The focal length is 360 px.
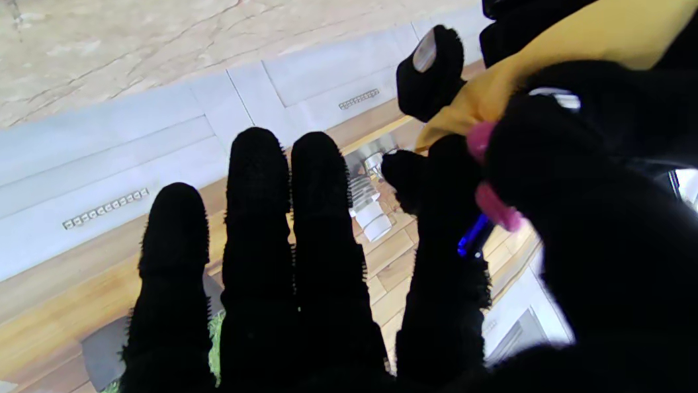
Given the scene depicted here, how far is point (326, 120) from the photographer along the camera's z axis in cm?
49.5

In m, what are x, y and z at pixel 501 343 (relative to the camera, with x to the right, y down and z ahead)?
(0.220, 0.213, 0.546)

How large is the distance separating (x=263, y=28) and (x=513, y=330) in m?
0.54

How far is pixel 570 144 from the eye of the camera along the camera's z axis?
7.1 cm

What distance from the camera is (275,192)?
0.11m

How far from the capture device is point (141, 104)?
369mm

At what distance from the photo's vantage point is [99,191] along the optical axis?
34.1 centimetres

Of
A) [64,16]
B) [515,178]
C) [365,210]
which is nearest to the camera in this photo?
[515,178]

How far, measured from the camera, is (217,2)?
0.25 m

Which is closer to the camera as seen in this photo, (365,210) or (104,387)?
(104,387)

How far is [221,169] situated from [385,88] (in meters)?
0.29

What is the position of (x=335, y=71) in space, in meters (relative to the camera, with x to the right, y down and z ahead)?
(-0.020, -0.181, 0.515)

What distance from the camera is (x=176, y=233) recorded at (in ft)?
0.36

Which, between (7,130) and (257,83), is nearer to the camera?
(7,130)

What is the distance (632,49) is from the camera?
107 mm

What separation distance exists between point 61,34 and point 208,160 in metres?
0.21

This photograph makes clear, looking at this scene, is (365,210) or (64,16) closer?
(64,16)

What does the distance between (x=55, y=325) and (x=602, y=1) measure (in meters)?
0.43

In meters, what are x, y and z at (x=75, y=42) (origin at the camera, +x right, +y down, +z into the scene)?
(-0.177, -0.100, 0.219)

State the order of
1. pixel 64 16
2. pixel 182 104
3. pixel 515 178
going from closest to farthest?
1. pixel 515 178
2. pixel 64 16
3. pixel 182 104

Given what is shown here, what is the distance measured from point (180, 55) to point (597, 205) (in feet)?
1.12

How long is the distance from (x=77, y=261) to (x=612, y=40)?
0.41m

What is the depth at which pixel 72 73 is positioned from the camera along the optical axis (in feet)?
0.84
